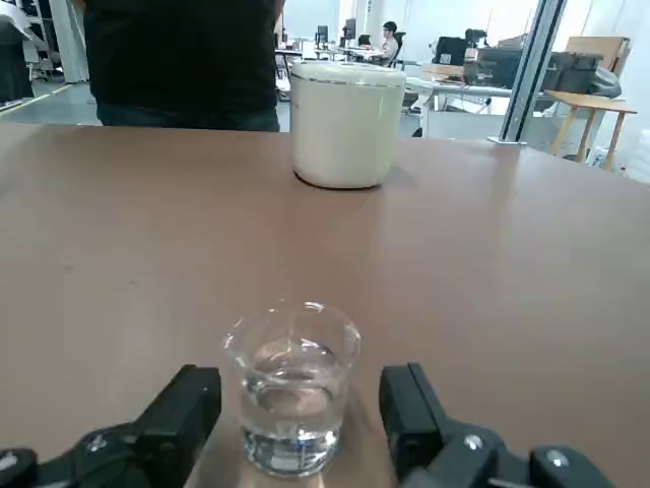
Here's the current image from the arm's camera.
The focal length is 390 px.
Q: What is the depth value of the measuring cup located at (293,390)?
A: Approx. 14 centimetres.
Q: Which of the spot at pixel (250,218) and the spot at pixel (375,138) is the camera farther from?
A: The spot at pixel (375,138).
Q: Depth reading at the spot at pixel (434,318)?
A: Approx. 27 centimetres.
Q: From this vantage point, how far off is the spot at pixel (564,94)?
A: Approx. 245 centimetres.
